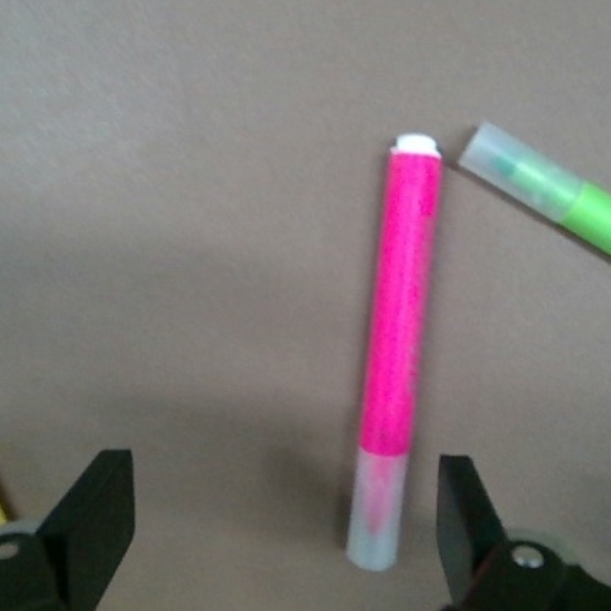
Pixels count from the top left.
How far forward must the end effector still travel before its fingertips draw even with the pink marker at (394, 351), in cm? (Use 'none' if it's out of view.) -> 4.3 cm
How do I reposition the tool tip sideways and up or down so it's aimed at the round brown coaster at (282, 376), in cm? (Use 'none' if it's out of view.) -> none
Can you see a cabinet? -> nope
